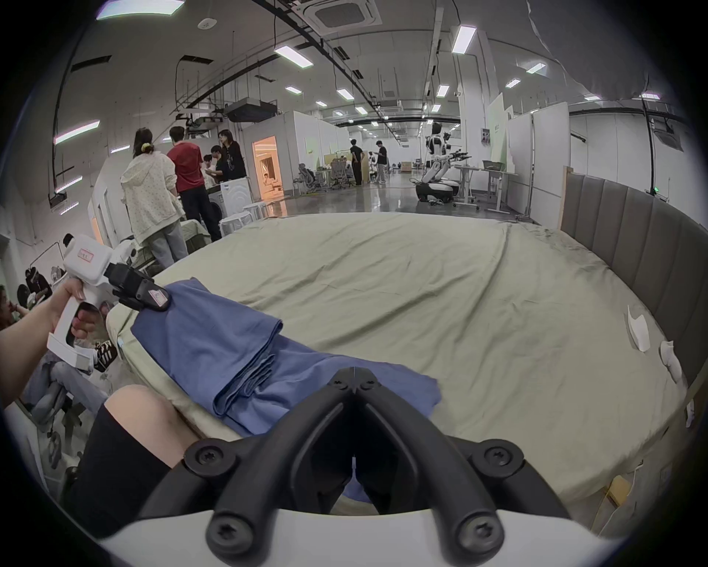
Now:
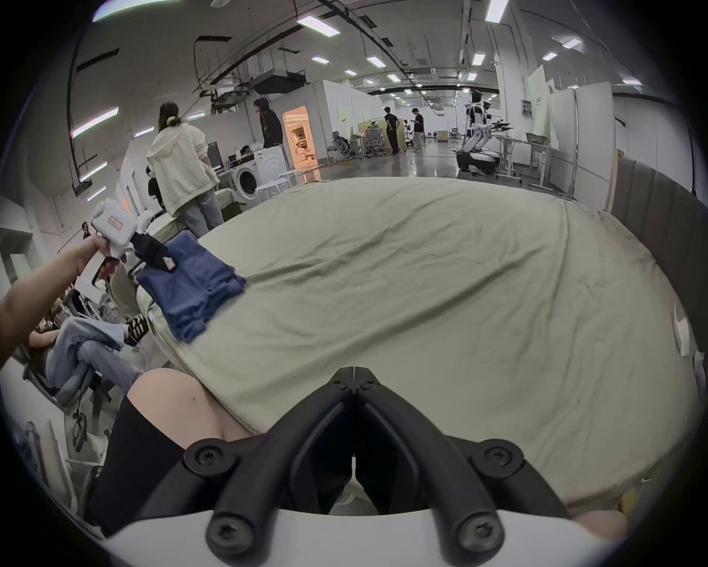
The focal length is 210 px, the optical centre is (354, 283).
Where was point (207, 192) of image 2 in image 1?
[173, 224]
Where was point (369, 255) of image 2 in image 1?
[302, 292]
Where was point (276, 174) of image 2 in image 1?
[241, 206]
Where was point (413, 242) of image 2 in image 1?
[342, 278]
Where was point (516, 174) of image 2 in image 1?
[474, 201]
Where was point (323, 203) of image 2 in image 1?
[276, 240]
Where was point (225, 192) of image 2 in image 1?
[190, 223]
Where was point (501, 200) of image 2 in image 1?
[440, 232]
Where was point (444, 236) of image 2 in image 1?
[372, 272]
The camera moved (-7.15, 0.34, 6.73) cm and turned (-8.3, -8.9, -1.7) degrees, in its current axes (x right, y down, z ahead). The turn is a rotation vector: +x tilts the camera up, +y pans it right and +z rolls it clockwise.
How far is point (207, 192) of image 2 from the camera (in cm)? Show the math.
Match in image 1: (173, 224)
Lens distortion: too large to triangulate
Estimated depth ≈ 119.3 cm
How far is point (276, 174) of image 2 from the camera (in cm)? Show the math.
Match in image 1: (241, 206)
Lens distortion: too large to triangulate
Estimated depth ≈ 250.8 cm
